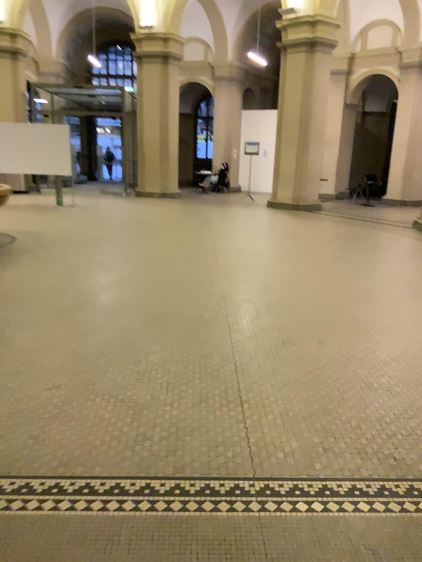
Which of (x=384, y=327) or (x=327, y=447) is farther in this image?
(x=384, y=327)

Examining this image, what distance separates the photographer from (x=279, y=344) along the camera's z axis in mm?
3461

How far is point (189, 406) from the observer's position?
2.58m

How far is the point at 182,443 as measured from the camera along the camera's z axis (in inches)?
88.1

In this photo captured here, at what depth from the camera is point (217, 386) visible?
2.81m

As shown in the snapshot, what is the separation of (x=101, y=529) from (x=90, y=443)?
1.75ft

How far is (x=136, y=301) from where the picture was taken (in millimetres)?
4309

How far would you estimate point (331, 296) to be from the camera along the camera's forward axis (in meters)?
4.62

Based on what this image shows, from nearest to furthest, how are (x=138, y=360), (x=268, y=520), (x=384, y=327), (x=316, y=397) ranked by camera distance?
1. (x=268, y=520)
2. (x=316, y=397)
3. (x=138, y=360)
4. (x=384, y=327)

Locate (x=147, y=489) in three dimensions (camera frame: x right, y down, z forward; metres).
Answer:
(-0.26, 0.88, 1.91)

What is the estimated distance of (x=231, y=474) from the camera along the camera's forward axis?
2.03 metres

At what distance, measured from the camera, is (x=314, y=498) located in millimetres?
1886

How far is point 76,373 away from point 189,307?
57.7 inches

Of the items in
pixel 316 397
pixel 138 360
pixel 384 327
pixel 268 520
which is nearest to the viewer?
pixel 268 520

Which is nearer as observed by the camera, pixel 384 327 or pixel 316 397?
pixel 316 397

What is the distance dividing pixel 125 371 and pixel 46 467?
978mm

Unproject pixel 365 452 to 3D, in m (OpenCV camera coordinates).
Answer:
(0.73, 0.83, 2.20)

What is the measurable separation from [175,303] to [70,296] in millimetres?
999

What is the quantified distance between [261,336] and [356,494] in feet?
5.78

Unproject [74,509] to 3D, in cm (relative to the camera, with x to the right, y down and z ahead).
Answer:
(-52, 91, 181)

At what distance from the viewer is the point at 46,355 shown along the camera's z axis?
10.3 feet

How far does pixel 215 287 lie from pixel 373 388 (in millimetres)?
2222
